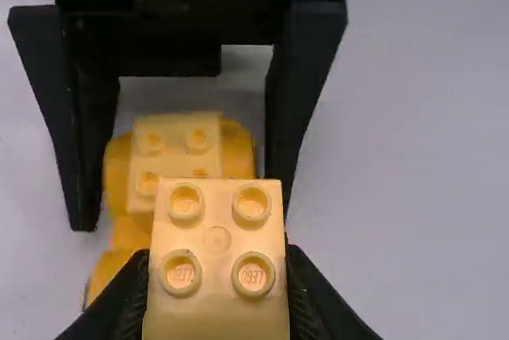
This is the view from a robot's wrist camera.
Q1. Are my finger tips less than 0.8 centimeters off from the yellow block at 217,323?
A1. No.

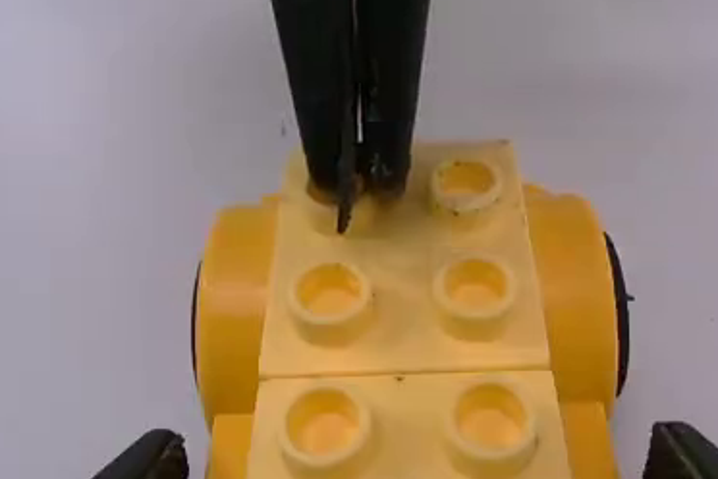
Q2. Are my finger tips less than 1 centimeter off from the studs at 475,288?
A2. No.

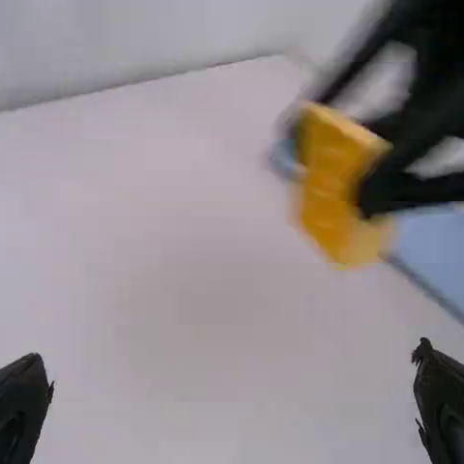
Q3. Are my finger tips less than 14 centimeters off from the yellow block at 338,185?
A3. Yes.

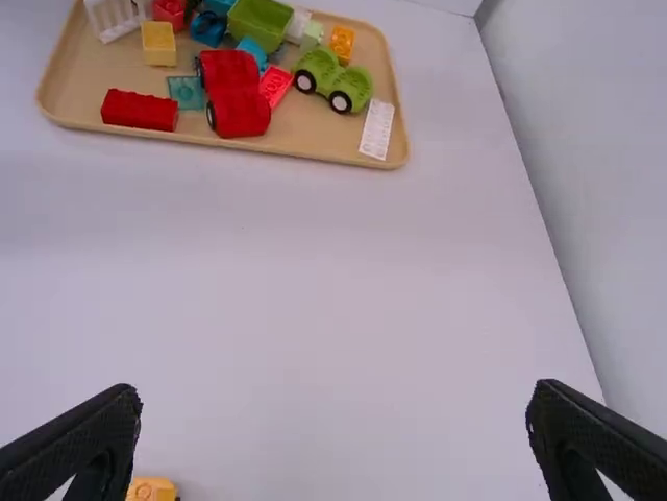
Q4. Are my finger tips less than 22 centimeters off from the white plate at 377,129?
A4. No.

